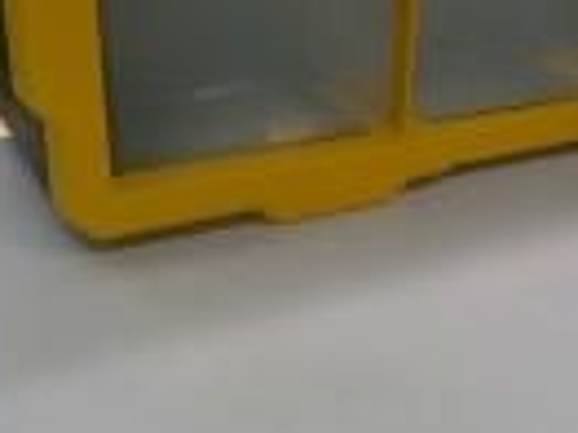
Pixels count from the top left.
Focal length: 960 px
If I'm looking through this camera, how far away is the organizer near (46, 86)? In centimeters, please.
30.2 centimeters.

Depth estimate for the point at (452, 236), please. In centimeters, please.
35.9 centimeters.

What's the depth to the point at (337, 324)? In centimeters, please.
30.1 centimeters.

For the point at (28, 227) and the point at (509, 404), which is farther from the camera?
The point at (28, 227).

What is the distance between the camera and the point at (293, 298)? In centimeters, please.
31.6 centimeters.

